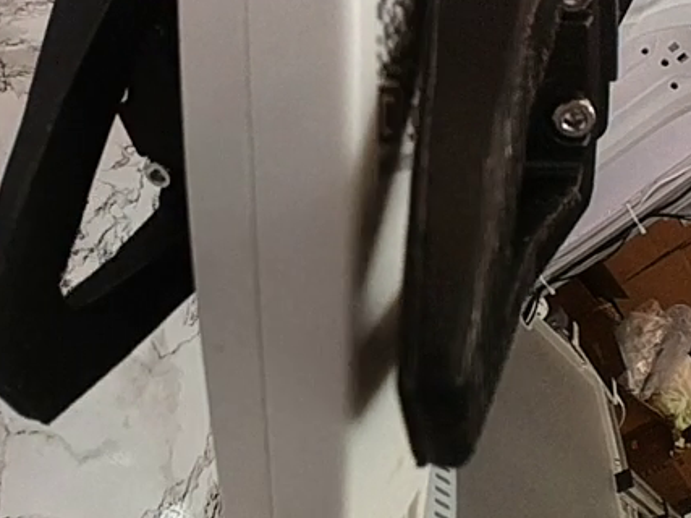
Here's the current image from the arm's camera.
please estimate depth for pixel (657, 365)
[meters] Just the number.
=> 1.746
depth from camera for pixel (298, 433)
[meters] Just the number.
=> 0.052
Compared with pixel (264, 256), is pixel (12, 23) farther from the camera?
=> Yep.
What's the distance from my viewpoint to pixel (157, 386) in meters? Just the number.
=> 0.274
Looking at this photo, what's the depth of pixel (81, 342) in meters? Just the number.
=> 0.064
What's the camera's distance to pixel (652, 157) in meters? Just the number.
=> 0.609
